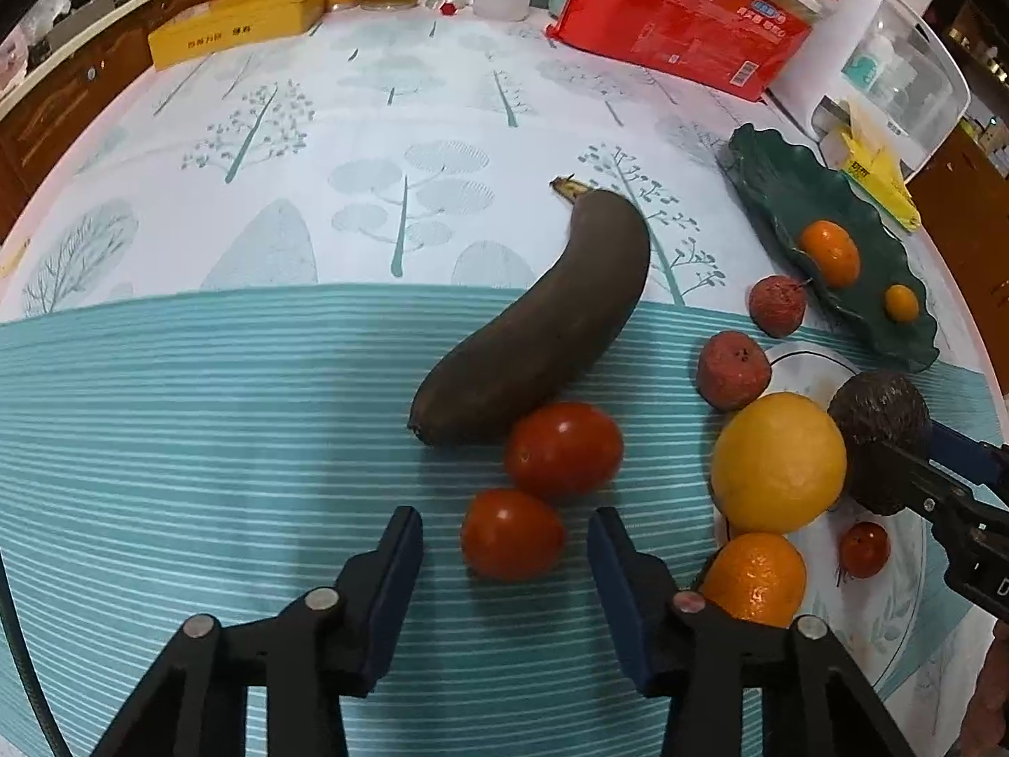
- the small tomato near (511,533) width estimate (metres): 0.029
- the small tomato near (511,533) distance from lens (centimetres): 10.9
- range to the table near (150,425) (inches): 4.8
